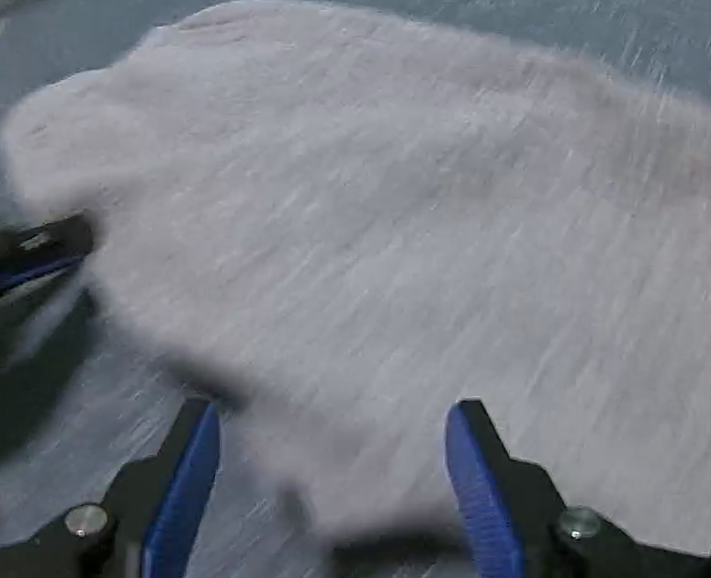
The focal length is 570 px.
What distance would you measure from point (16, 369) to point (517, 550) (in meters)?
0.246

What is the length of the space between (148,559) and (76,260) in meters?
0.194

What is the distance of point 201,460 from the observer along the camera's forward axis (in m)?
0.101

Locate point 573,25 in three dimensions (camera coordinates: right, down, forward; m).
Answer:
(0.142, -0.167, 0.314)

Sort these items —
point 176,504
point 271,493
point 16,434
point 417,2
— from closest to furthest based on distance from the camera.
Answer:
point 176,504 → point 271,493 → point 16,434 → point 417,2

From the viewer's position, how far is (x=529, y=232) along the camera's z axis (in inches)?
7.68

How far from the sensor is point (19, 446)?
21.2 cm

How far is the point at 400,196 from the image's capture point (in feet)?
0.694

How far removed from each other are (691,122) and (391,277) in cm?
14.7

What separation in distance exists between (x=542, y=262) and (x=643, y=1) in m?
0.265

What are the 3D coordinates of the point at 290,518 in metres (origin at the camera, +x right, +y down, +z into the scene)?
(-0.020, 0.073, 0.168)

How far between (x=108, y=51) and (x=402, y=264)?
43.3cm

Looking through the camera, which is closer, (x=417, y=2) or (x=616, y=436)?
(x=616, y=436)

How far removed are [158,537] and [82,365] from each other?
0.175 m

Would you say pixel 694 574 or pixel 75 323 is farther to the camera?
pixel 75 323

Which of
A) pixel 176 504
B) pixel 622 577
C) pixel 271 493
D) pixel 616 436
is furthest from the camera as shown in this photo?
pixel 271 493

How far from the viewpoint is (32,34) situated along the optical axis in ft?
1.943

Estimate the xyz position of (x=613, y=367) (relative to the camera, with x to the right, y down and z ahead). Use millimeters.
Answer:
(80, 25, 161)

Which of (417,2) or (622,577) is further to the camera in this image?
(417,2)

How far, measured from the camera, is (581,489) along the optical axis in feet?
0.464

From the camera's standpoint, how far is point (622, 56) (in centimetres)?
28.4

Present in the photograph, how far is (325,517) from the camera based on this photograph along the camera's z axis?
16.0cm

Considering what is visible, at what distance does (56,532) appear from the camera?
2.78 inches
